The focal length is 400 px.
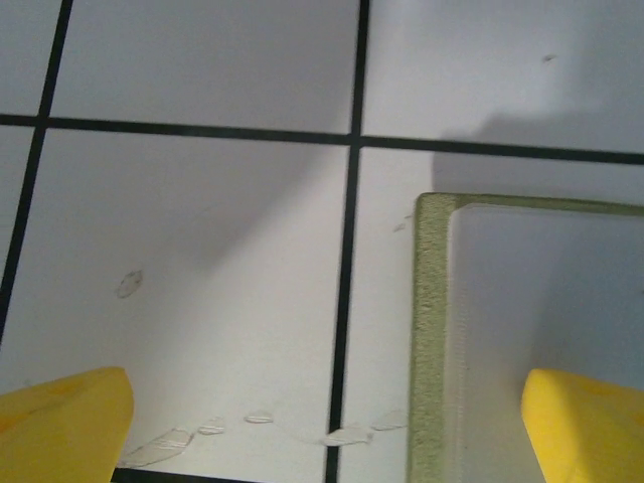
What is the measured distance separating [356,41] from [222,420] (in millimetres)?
121

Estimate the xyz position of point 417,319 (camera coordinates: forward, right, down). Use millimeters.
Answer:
(111, 27, 21)

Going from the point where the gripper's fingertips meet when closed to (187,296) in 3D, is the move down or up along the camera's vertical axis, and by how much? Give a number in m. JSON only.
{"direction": "up", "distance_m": 0.019}

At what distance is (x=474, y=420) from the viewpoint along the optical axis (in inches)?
4.18

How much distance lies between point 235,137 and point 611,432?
0.114 m

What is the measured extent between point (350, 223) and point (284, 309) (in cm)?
3.1

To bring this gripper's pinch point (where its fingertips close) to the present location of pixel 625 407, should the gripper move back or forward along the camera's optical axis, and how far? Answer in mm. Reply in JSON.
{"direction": "back", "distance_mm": 22}

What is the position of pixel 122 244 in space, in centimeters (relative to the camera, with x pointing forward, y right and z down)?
(11.8, -5.9, 0.0)

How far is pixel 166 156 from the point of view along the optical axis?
122 mm

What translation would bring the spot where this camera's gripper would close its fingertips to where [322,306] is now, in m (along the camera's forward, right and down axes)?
(0.019, -0.001, -0.016)

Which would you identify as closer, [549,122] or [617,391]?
[617,391]

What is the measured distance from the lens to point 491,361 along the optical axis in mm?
109

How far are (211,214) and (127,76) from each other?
2.16 inches

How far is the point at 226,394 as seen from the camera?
0.110 metres

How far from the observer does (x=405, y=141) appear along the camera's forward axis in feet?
0.394

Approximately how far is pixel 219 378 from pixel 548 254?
0.326 ft

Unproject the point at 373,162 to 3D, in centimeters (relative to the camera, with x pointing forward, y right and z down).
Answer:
(11.9, 1.6, -2.4)

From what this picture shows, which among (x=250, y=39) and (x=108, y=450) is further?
(x=250, y=39)

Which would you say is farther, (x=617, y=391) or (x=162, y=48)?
(x=162, y=48)

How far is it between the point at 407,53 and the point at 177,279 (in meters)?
0.099

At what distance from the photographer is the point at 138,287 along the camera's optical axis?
0.116 m

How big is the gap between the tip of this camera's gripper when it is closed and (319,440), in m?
0.023

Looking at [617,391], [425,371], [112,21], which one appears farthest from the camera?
[112,21]

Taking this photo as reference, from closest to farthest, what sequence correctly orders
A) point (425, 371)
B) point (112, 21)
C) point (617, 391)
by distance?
point (617, 391) < point (425, 371) < point (112, 21)

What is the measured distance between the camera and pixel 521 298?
0.111 m

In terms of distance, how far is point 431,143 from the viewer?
4.72 inches

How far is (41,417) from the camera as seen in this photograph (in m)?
0.068
